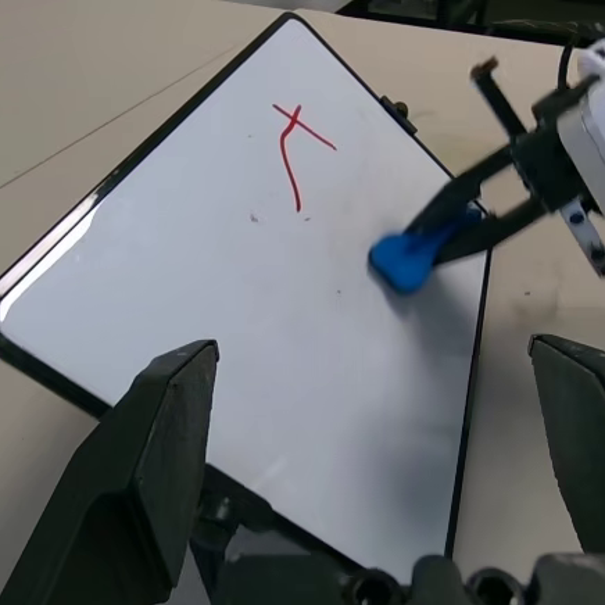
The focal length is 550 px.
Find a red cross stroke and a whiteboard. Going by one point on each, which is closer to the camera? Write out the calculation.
Red cross stroke: pixel (294, 118), depth ≈ 28.6 cm
Whiteboard: pixel (343, 375), depth ≈ 23.7 cm
Compare the depths: 23.7 < 28.6
Answer: whiteboard
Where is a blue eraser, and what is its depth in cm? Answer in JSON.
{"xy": [403, 257], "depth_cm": 29.1}
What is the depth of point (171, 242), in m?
0.20
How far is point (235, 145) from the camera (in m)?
0.25
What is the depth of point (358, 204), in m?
0.29
